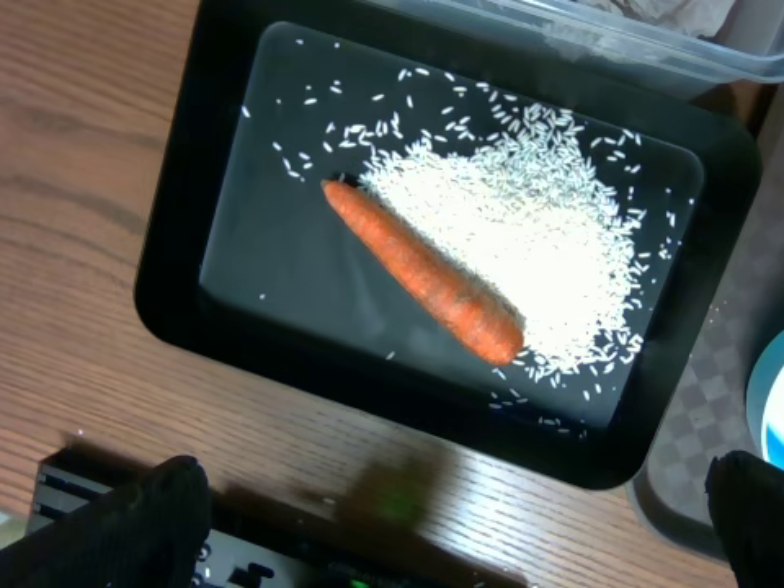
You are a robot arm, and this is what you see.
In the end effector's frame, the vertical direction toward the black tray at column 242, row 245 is down.
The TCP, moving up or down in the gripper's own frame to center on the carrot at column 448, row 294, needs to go 4.5cm down.
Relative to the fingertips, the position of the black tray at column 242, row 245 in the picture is higher.
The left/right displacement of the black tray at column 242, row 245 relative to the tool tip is 11.9cm to the left.
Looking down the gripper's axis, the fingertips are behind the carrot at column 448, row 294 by 16.9cm.
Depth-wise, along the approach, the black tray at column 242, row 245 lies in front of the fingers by 20.9cm.
